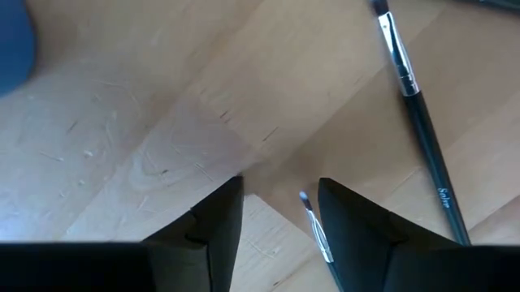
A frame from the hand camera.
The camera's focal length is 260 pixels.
> If I wanted my jaws lined up with the thin paintbrush at (x=316, y=231), how far would I slide sideways?
right 16 mm
> In this wrist-cam shot, should you move up or down to point straight at the thin paintbrush at (x=316, y=231)?
down
> How far does the thin paintbrush at (x=316, y=231) lie from the point of view of this shot?
around 119 mm
